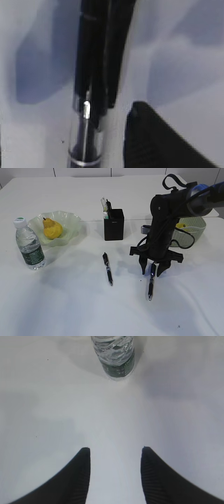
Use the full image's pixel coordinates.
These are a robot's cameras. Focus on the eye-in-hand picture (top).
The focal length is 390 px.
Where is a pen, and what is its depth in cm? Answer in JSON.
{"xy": [95, 96], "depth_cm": 12.3}
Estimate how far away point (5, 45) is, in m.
0.128
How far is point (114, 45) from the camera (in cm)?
11.8
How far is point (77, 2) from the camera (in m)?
0.121
